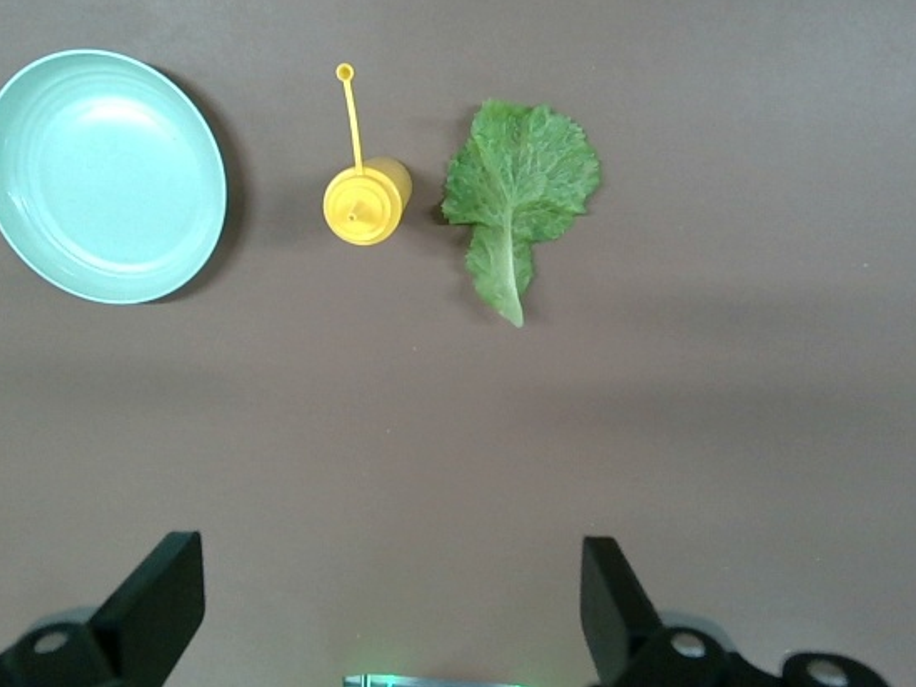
If the gripper were directly over the leaf but should be over the yellow squeeze bottle at (364, 200), which way should it shift to correct the error, right or left?

left

Sweeping your eyes across the image from right to left, which do you reach first, the leaf or the yellow squeeze bottle at (364, 200)?

the leaf

